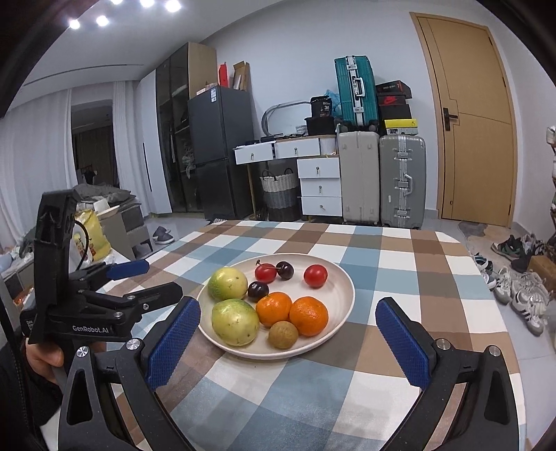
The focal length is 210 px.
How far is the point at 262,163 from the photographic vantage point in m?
2.230

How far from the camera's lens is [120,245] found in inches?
41.65

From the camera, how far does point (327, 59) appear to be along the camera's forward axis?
1.672 metres

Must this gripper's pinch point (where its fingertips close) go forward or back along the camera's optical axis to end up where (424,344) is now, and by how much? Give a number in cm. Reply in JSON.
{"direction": "back", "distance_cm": 6.8}

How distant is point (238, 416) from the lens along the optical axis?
0.428 feet

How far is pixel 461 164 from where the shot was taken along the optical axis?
158.8cm

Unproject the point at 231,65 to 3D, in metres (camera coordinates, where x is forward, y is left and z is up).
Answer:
(2.047, 0.756, 2.330)

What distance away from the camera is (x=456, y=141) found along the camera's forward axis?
4.974 feet

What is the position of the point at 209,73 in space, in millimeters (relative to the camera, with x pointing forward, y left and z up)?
(2026, 1049, 2202)

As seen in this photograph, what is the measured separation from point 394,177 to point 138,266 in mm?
1694

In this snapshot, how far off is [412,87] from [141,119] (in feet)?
13.166

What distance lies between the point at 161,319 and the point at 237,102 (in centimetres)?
245.8

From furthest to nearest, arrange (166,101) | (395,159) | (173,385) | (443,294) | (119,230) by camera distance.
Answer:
(166,101) > (395,159) > (119,230) > (443,294) > (173,385)

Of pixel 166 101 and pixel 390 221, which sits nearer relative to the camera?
pixel 390 221

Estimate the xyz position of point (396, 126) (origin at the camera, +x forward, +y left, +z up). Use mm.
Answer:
(1399, -883, 924)

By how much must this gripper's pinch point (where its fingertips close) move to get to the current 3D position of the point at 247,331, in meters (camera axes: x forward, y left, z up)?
(0.060, 0.040, -0.052)

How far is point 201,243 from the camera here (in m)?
0.518

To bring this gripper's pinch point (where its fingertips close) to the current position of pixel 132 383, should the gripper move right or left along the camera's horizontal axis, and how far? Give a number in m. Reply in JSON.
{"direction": "left", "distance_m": 0.048}

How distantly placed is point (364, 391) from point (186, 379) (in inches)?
6.88

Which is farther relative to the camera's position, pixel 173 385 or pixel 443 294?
pixel 443 294

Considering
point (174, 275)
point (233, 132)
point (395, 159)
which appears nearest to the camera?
point (174, 275)

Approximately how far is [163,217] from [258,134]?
6.890ft

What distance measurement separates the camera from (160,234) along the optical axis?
201.5 centimetres

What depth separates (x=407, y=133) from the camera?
4.519 ft

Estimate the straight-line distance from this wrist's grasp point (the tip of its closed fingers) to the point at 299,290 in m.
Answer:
0.161

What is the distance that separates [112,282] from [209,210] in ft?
7.386

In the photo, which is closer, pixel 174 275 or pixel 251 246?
pixel 174 275
